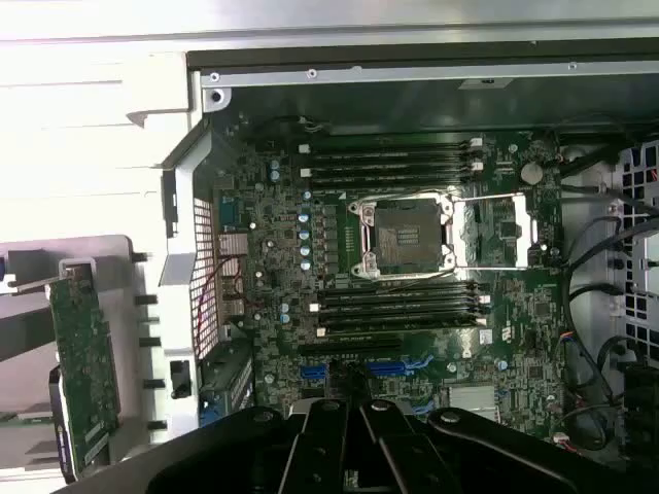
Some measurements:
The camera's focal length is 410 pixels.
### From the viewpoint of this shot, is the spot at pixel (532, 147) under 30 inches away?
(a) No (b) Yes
b

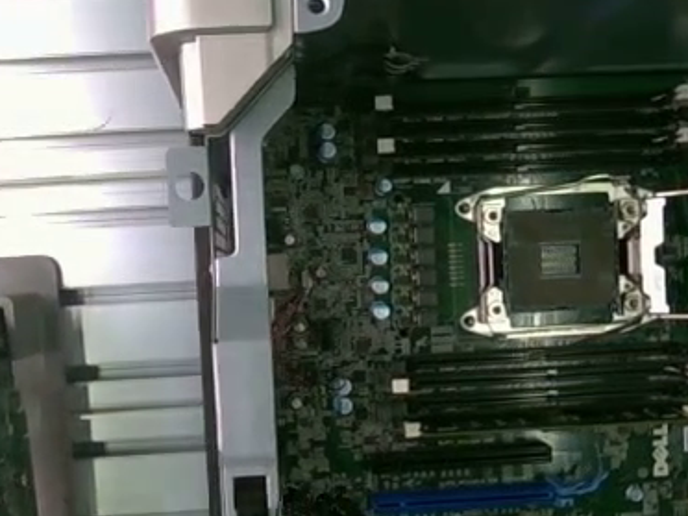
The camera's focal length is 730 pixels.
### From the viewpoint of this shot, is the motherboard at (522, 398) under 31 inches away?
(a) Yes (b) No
a

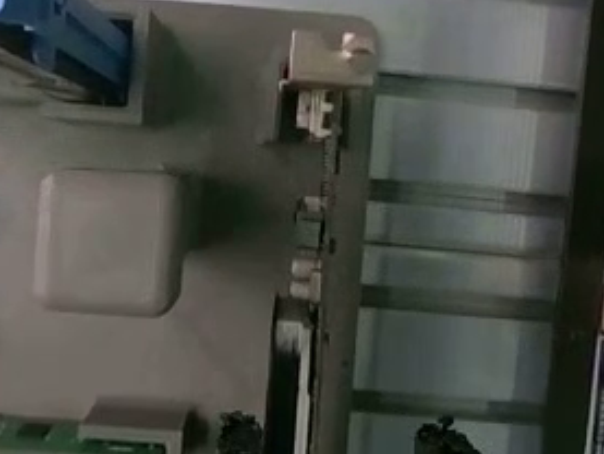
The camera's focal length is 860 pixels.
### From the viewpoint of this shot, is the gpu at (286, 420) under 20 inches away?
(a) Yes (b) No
a

